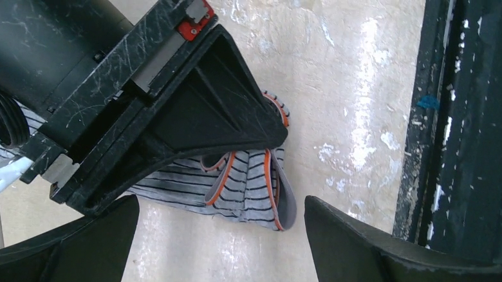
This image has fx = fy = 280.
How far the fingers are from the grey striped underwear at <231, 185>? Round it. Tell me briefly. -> Straight-line range from the fingertips to the grey striped underwear at <231, 185>: 3 centimetres.
